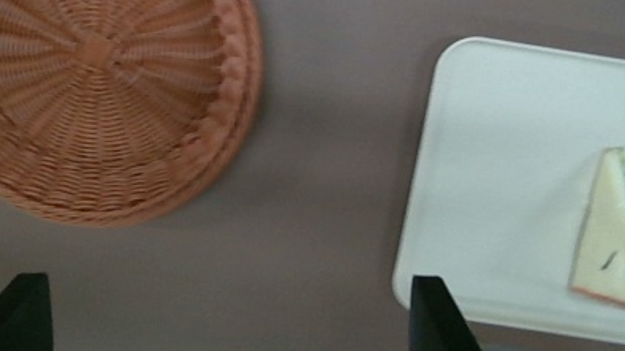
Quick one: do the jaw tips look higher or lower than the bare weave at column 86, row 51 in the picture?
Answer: Lower.
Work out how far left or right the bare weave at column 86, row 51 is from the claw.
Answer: Left 157 mm.
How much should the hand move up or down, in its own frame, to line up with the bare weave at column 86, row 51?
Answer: Up 19 mm.
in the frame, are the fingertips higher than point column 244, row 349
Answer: Yes.
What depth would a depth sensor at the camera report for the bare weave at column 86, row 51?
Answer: 539 mm.
